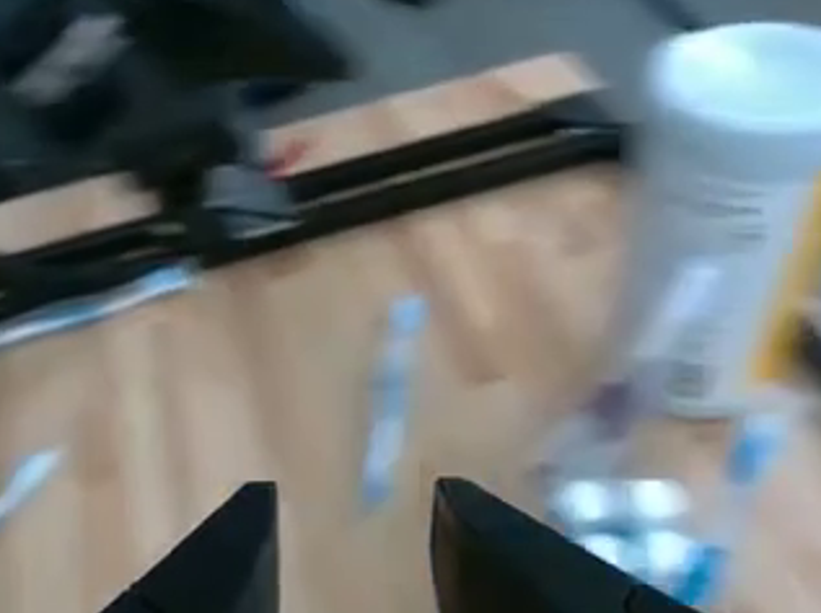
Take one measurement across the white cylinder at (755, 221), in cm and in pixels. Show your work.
True size ≈ 22.0 cm
Edge pixels: (733, 413), (778, 25)
Apparent size = √((778 − 733)² + (413 − 25)²) = 391 px
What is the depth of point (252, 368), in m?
0.63
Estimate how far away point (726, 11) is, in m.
2.44
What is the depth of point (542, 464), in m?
0.53
